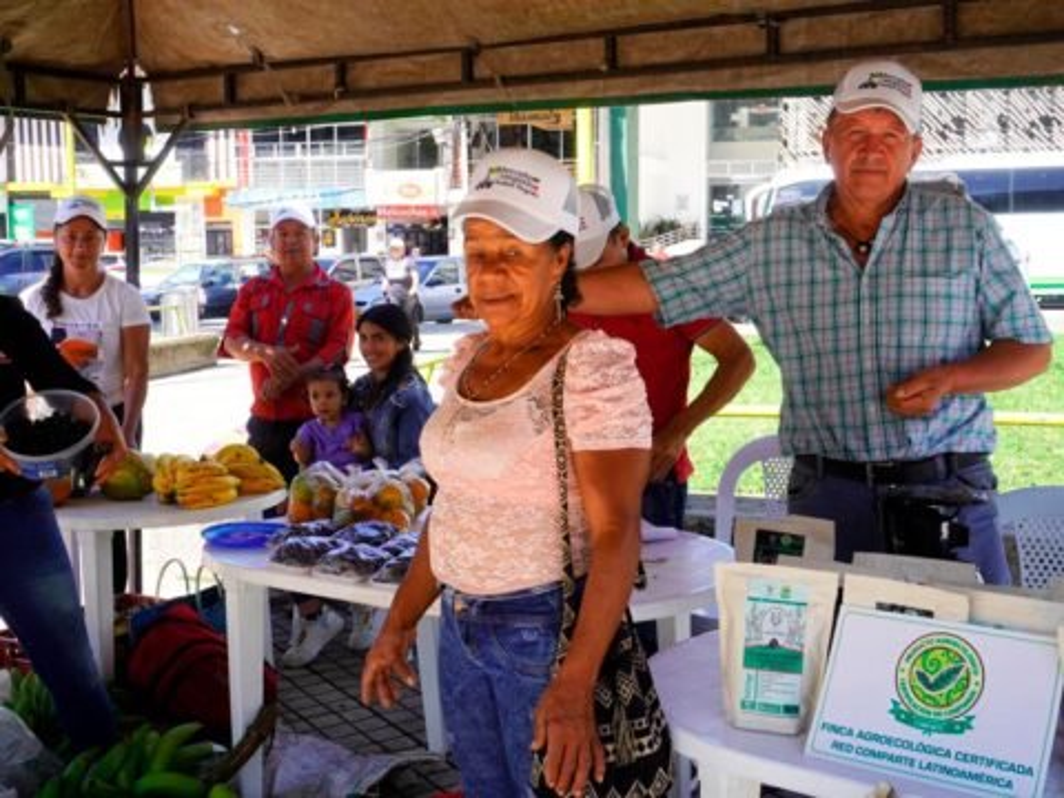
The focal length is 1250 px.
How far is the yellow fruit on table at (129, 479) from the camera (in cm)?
402.3
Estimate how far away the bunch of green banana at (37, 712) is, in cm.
377.5
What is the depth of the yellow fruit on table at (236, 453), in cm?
421.1
